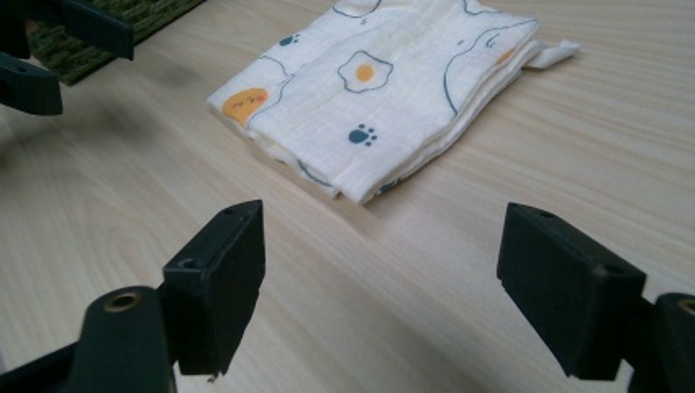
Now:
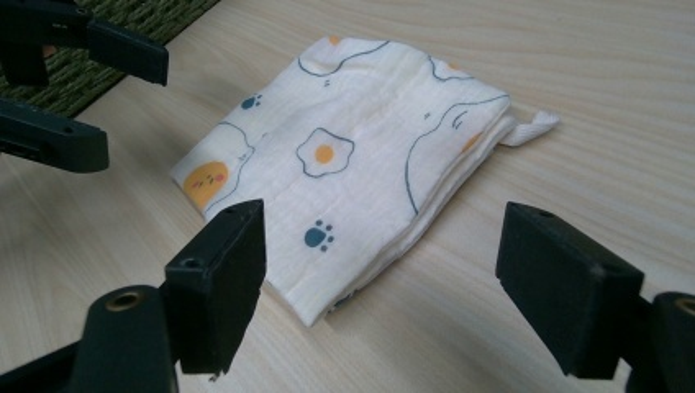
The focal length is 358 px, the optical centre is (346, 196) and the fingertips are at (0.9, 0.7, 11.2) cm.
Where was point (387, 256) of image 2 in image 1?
[429, 150]
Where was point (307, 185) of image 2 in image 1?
[349, 98]
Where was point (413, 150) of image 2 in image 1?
[449, 65]
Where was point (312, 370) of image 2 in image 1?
[358, 251]
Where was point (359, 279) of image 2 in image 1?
[404, 167]
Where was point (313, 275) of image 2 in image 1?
[360, 163]
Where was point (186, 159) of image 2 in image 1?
[223, 89]
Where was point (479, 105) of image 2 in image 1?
[510, 28]
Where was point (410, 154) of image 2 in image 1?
[447, 69]
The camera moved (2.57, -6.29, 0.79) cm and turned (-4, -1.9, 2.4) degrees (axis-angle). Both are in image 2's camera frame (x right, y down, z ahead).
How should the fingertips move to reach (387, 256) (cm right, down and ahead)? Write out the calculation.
In image 1: (429, 150)
Lens distortion: small
Corrected for the turn = (429, 150) rotated by (4, 1.9, -2.4) degrees = (440, 120)
Parallax in y = 120 − 256 = -136 px
Pixels from centre = 120 − 196 = -76 px
Depth = (focal length × move down − pixels from centre × move ahead) ÷ parallax = (358 × (-6.29) − (-76) × 0.79) ÷ (-136) = (-2251.82 − (-60.04)) ÷ (-136) = -2191.78 ÷ (-136) = 16.1 cm
Right of the camera = (x − centre x) × depth ÷ focal length = (387 − 346) × 16.1 ÷ 358 = 1.8 cm
Down from the camera = (y − centre y) × depth ÷ focal length = (256 − 196) × 16.1 ÷ 358 = 2.7 cm
Offset = (right, down, depth) − fingertips = (1.8, 2.7, 16.1) − (0.9, 0.7, 11.2) = (0.9, 2.0, 4.9) cm
Between the fingers? no
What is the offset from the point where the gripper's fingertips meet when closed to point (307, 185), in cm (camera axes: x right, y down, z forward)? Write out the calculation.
In image 1: (349, 98)
Lens distortion: small
Corrected for the turn = (349, 98) rotated by (4, 1.9, -2.4) degrees = (356, 70)
Parallax in y = 70 − 185 = -115 px
Pixels from centre = 70 − 196 = -126 px
Depth = (focal length × move down − pixels from centre × move ahead) ÷ parallax = (358 × (-6.29) − (-126) × 0.79) ÷ (-115) = (-2251.82 − (-99.54)) ÷ (-115) = -2152.28 ÷ (-115) = 18.7 cm
Right of the camera = (x − centre x) × depth ÷ focal length = (307 − 346) × 18.7 ÷ 358 = -2.0 cm
Down from the camera = (y − centre y) × depth ÷ focal length = (185 − 196) × 18.7 ÷ 358 = -0.6 cm
Offset = (right, down, depth) − fingertips = (-2.0, -0.6, 18.7) − (0.9, 0.7, 11.2) = (-2.9, -1.3, 7.5) cm
Between the fingers? no
